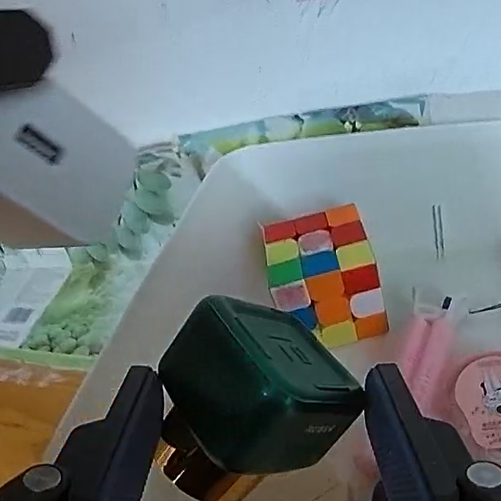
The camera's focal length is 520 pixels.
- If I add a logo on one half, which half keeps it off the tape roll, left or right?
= left
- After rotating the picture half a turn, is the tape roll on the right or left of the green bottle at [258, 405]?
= left
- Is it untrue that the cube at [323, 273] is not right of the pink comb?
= no
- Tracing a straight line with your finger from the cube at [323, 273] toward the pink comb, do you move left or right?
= right
